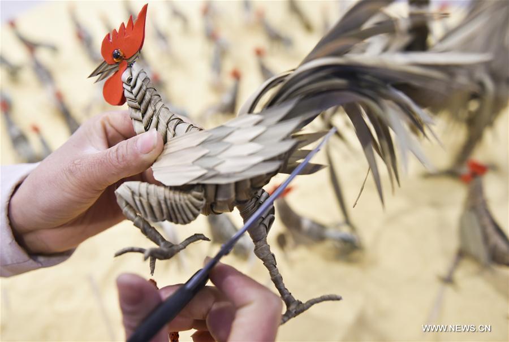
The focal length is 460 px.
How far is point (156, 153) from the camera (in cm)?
31.7
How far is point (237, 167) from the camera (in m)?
0.287
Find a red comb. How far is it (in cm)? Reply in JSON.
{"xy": [125, 38], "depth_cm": 32.5}
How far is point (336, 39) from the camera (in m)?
0.305
